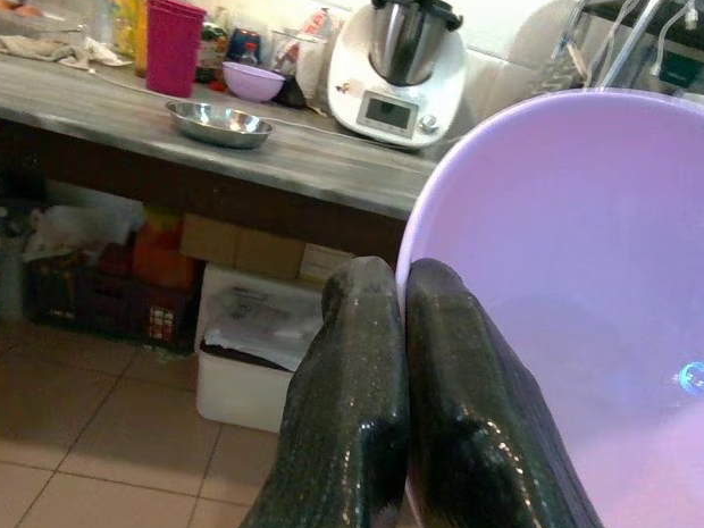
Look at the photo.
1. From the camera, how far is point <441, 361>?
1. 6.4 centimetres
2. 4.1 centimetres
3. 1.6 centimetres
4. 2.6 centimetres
1.
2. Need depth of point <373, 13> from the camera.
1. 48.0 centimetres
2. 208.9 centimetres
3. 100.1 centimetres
3.
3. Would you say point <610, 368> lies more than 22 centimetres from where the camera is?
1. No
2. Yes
1.
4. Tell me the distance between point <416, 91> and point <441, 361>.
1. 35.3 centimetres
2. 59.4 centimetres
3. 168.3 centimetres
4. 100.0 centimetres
4.
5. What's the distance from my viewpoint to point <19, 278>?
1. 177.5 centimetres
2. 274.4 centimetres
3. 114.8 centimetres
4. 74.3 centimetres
3.
